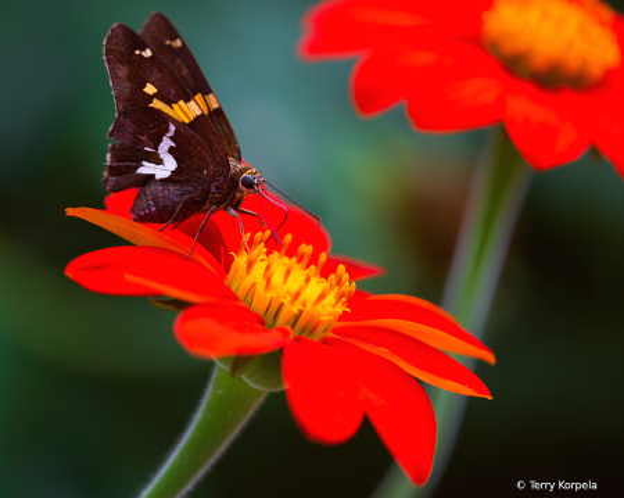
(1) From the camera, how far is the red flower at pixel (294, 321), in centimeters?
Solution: 14.2 cm
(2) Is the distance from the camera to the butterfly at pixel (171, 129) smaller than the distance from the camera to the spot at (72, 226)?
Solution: yes
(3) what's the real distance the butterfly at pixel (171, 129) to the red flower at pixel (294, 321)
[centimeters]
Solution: 3.5 cm
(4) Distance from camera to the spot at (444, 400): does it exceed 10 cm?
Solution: yes
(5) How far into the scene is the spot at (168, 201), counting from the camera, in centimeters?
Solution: 15.0 cm
